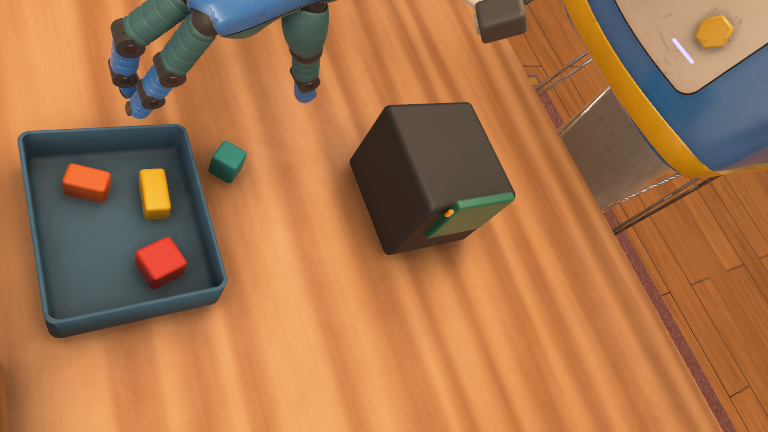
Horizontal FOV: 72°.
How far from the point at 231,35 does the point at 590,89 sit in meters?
2.219

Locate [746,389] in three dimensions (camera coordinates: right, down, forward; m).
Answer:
(1.213, 0.581, 1.778)

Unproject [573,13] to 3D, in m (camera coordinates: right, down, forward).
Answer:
(0.221, -0.237, 0.621)

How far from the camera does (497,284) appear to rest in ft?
1.700

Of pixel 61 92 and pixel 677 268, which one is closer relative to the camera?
pixel 61 92

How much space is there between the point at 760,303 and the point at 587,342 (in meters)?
1.965

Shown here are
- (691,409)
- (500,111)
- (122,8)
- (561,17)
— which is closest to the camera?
(122,8)

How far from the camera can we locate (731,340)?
1.864 metres

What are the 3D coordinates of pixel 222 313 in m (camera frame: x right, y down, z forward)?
(-0.120, 0.072, 0.395)

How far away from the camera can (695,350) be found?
1.762m

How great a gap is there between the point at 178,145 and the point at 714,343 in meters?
1.963

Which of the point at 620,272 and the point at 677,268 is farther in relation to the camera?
the point at 677,268

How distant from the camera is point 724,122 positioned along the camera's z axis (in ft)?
1.707

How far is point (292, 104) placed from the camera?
0.516 meters

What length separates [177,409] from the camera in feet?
1.159

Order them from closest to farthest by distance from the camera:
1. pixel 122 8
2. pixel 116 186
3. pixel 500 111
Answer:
pixel 116 186, pixel 122 8, pixel 500 111

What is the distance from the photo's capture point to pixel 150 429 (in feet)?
1.121

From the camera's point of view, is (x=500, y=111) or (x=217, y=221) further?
(x=500, y=111)

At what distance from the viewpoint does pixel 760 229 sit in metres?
2.295

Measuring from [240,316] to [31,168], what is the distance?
7.19 inches

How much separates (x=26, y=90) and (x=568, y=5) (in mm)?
561

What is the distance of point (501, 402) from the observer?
1.505 feet

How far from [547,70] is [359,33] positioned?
1.762 metres
